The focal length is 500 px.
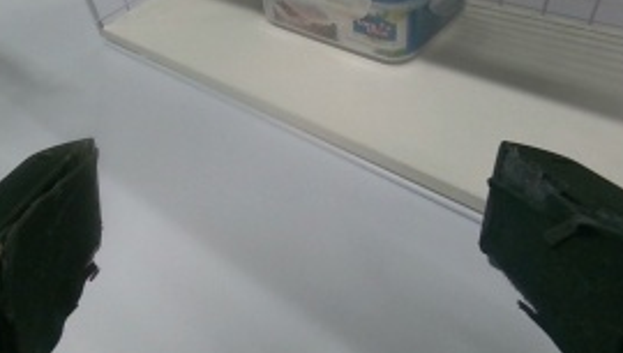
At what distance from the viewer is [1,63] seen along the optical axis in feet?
1.186

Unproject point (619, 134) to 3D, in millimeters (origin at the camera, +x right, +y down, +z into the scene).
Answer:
(137, -19, 245)

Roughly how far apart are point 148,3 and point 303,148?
202 mm

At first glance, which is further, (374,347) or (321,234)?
(321,234)

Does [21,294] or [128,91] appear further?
[128,91]

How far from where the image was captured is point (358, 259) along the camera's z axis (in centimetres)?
22.5

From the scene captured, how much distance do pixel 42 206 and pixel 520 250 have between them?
7.8 cm

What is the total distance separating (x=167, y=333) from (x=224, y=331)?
0.024 meters

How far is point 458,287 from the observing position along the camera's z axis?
21.4 cm

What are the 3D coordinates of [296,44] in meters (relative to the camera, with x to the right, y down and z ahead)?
(-0.010, -0.085, 0.320)

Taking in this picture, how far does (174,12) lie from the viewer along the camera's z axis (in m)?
0.364

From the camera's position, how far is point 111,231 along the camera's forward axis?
0.242 meters

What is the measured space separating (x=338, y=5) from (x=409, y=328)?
17.4 cm

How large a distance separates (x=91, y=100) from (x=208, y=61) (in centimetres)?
8.6

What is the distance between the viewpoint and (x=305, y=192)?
0.253 meters

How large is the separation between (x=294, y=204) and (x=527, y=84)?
13.7 centimetres

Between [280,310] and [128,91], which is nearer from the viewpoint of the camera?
[280,310]

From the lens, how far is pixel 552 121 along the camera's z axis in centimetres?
25.4

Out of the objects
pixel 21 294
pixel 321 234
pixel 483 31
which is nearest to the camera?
pixel 21 294

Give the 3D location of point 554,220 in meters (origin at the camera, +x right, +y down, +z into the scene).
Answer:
(0.037, 0.007, 0.084)

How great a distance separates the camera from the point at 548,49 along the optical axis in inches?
11.56

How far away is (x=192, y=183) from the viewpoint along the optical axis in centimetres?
26.2

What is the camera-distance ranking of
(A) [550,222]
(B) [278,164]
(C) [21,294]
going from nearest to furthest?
(C) [21,294] < (A) [550,222] < (B) [278,164]
